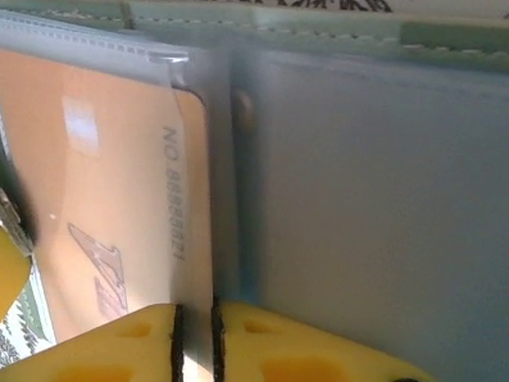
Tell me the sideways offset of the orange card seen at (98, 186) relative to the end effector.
left: 19 mm

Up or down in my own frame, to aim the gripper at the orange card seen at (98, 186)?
up

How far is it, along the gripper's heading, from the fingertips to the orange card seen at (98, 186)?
13 mm

